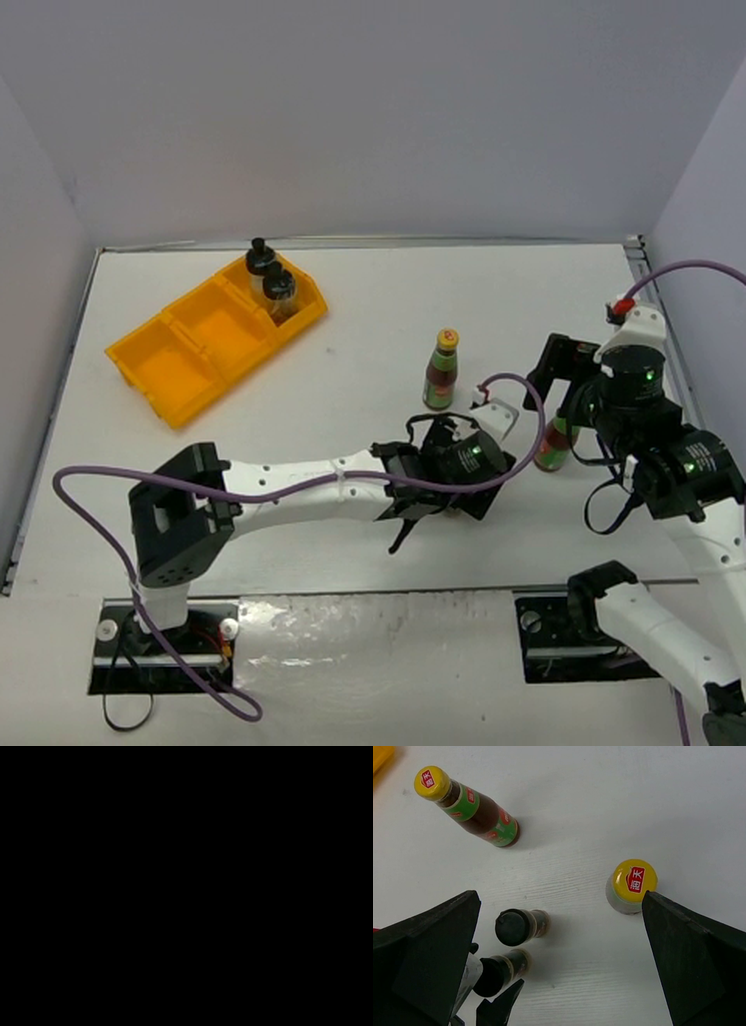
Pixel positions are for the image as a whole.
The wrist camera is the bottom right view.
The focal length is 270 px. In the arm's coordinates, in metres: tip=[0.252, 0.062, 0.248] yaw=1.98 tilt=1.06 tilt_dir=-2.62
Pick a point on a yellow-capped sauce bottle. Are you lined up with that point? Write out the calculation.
Yellow-capped sauce bottle: pixel (632, 882)
Going straight down, the gripper lands at: (598, 905)
Gap right in the image ≈ 0.041 m
Gap up in the image ≈ 0.013 m
Image right, in the arm's axes = (cos(yaw), sin(yaw)) = (cos(1.98), sin(1.98)) = (-0.398, 0.917)
Image up, in the arm's axes = (-sin(yaw), cos(yaw)) = (-0.917, -0.398)
Move = gap right * image right + gap up * image up = 0.041 * (-0.398, 0.917) + 0.013 * (-0.917, -0.398) = (-0.028, 0.032) m
Target = tip + move = (0.252, 0.062) + (-0.028, 0.032) = (0.224, 0.094) m
Distance to move = sqrt((-0.028)^2 + 0.032^2) = 0.043 m
Lined up (within 0.02 m)? 0.043 >= 0.02, so no
